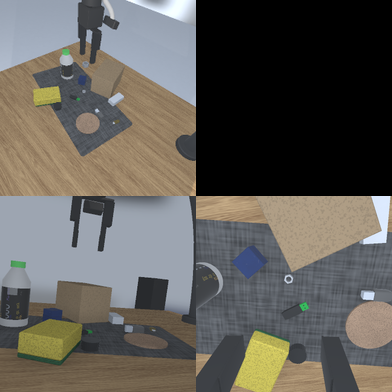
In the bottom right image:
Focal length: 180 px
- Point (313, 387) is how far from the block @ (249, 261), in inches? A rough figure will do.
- 11 in
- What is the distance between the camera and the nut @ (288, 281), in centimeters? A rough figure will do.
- 29 cm
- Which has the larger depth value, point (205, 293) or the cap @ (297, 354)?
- the cap @ (297, 354)
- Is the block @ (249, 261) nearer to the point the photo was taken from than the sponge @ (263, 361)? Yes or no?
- yes
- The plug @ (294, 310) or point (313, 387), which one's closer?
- the plug @ (294, 310)
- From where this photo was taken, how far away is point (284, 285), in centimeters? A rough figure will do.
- 30 cm
